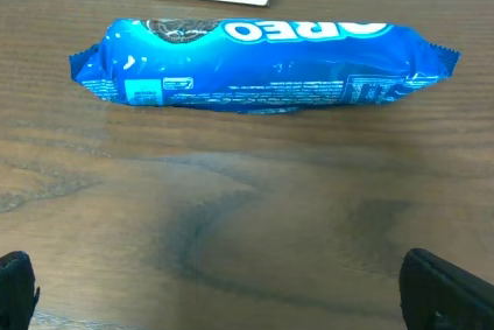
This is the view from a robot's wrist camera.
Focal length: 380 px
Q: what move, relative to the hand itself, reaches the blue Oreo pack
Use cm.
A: right by 2.0, up by 3.0, forward by 10.2
